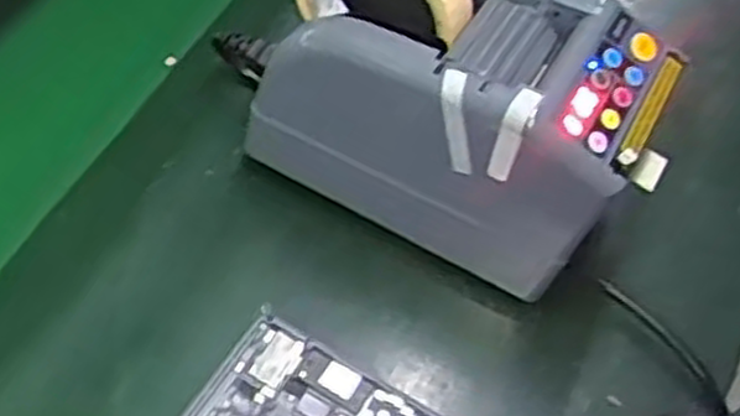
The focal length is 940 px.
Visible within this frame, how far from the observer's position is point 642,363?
1.709 ft

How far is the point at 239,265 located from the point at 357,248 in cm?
6.9

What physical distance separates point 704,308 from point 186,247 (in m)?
0.304

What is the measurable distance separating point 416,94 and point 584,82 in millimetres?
82

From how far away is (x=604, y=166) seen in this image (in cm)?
43.8

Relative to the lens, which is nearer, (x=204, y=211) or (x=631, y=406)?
(x=631, y=406)

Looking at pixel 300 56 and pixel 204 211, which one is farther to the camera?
pixel 204 211

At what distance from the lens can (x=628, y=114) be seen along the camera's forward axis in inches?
17.87

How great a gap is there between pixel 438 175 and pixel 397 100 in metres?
0.048

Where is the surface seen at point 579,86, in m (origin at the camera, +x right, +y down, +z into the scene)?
(0.101, -0.059, 0.454)

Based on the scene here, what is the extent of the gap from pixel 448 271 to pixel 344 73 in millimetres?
137

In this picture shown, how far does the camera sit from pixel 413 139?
481 millimetres

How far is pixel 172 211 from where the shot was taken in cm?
56.1

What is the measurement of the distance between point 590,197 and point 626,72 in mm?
69

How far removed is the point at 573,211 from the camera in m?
0.462

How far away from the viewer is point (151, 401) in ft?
1.647

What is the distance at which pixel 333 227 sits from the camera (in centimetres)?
55.3

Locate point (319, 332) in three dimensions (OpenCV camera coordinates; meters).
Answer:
(-0.028, 0.069, 0.524)

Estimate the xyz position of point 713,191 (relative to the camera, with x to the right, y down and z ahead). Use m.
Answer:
(0.215, -0.011, 0.594)

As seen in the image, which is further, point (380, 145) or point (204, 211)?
point (204, 211)

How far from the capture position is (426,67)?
0.456 metres
